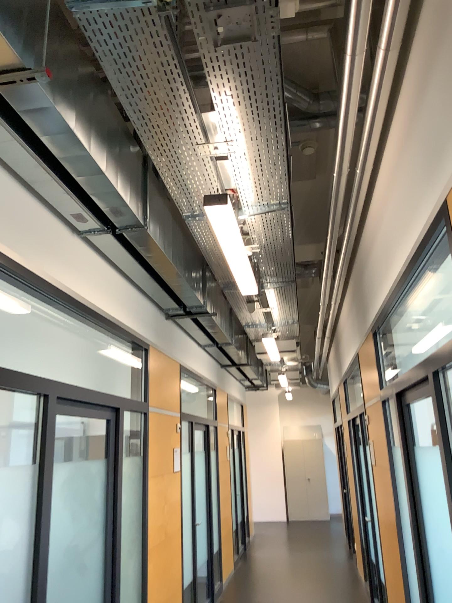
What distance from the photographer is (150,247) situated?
326 centimetres

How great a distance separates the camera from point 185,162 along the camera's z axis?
8.78 feet

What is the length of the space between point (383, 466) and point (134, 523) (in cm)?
197

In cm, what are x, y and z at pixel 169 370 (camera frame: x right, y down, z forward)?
(-52, 70, 468)

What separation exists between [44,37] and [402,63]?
62.3 inches

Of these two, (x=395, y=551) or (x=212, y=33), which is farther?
(x=395, y=551)

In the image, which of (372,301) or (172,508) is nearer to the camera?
(372,301)

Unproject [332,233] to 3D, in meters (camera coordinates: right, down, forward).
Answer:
(0.95, -0.55, 4.43)

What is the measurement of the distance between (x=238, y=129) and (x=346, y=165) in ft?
2.82

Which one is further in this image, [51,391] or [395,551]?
[395,551]

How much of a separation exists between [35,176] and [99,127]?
0.45 meters

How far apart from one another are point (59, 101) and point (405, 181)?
1541 millimetres

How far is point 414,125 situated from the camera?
210cm

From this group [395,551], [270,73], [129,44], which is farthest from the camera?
[395,551]

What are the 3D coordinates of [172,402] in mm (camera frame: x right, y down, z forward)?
(-485, 983, 4566)

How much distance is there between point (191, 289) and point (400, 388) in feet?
8.27

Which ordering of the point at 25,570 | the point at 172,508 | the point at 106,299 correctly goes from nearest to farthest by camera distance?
the point at 25,570 → the point at 106,299 → the point at 172,508

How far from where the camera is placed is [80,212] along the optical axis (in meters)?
2.73

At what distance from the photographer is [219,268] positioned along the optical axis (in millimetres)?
4457

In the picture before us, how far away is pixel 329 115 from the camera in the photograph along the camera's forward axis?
3455mm

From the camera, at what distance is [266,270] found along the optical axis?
4.24 meters

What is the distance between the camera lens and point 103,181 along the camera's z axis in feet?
7.82

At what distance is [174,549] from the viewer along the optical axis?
4289 millimetres
